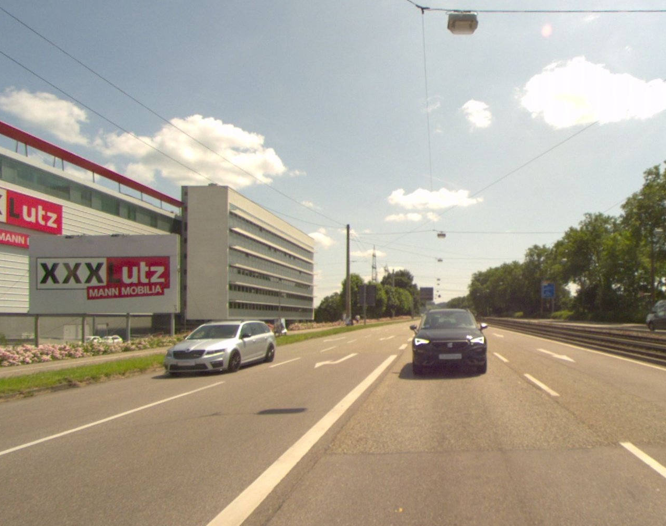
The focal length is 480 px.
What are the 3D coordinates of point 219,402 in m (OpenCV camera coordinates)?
(-2.05, 2.76, 9.82)

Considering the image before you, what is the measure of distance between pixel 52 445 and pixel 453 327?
1024 cm

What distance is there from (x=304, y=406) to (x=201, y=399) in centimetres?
258

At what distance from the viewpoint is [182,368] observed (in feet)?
45.8

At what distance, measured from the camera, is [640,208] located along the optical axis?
41.3 meters

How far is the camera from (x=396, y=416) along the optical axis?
24.2 ft

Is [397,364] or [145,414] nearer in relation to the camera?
[145,414]

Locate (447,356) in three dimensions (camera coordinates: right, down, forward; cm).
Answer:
(282, 226, 1099)

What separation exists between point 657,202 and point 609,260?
684 inches

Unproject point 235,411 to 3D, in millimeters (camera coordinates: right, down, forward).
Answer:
(-1557, 2612, 8645)

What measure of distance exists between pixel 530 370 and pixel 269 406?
700 cm

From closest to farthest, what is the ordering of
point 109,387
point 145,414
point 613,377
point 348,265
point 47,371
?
point 145,414
point 613,377
point 109,387
point 47,371
point 348,265

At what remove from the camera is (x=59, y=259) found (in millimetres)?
29896

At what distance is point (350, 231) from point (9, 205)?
46398mm

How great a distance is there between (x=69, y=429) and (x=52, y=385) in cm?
490

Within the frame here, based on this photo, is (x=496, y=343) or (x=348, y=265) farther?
(x=348, y=265)

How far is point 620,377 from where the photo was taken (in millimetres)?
9829

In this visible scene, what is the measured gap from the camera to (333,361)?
55.2 feet

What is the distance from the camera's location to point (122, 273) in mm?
28900

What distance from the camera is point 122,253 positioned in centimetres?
2899

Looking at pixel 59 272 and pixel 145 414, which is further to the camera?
pixel 59 272

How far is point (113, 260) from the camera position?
2907cm

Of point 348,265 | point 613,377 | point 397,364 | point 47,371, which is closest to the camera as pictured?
point 613,377
